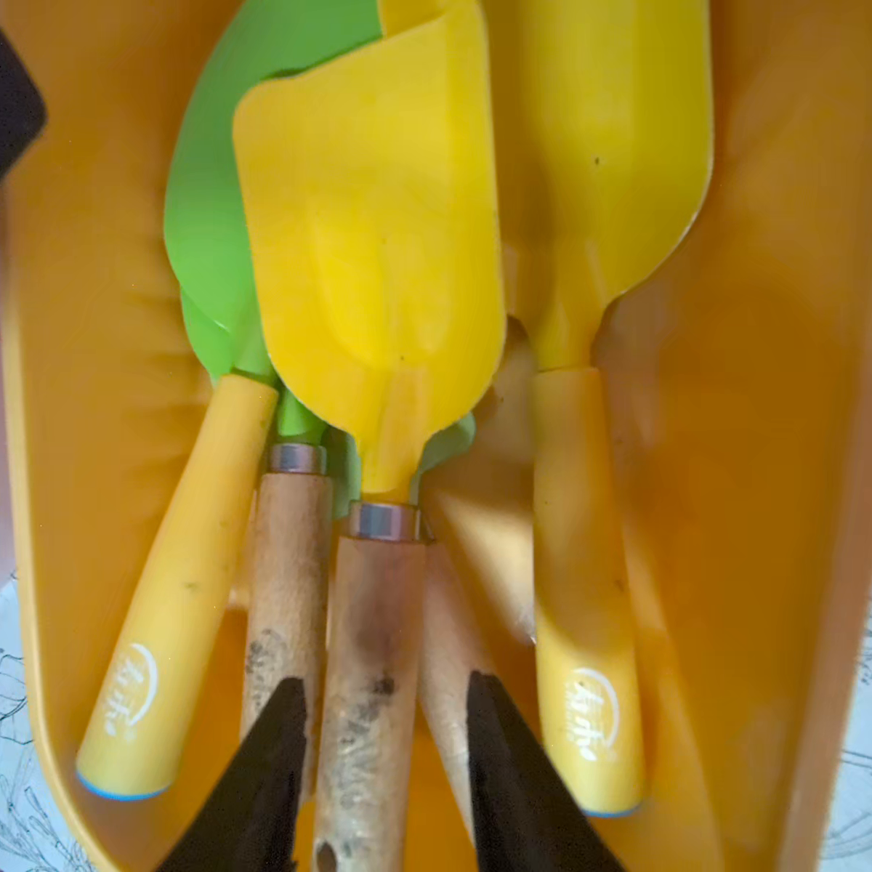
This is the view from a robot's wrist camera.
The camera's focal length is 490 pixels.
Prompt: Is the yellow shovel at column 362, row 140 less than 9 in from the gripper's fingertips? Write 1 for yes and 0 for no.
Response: 1

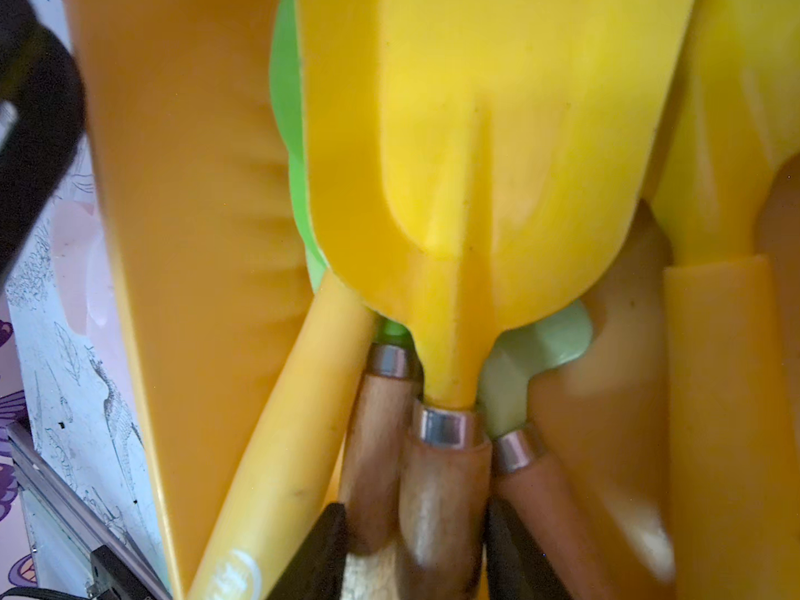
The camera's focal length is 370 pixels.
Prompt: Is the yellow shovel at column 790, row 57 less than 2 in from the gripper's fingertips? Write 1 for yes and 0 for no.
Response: 0

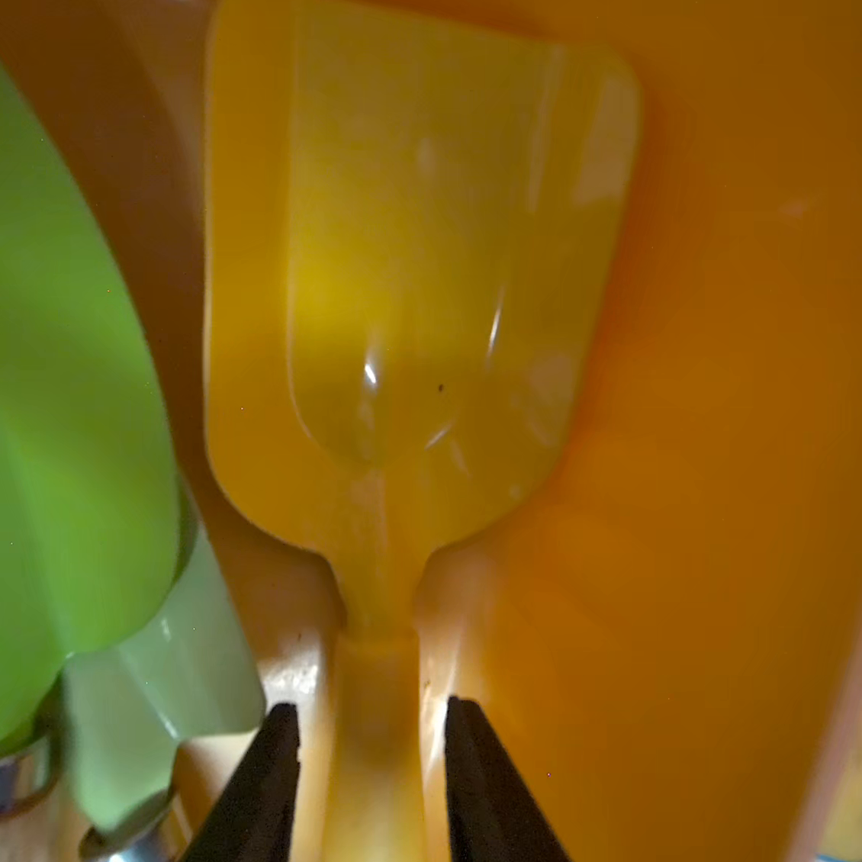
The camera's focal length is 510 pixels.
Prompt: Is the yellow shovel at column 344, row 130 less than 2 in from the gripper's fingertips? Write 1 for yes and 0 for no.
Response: 0

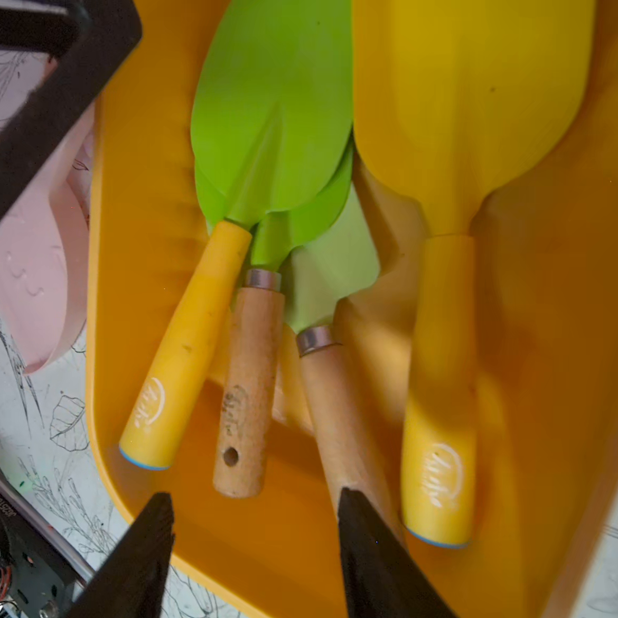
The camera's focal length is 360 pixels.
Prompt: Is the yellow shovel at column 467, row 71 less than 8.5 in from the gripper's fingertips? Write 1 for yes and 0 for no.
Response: 1

